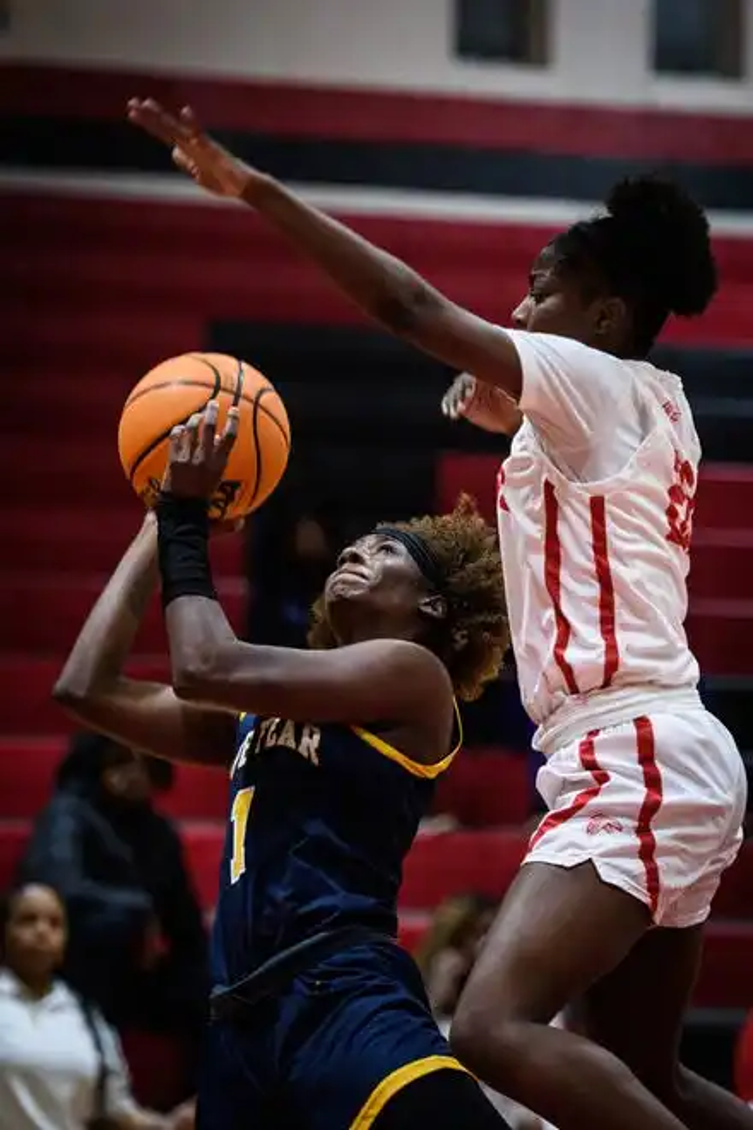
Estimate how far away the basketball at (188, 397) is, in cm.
611.9
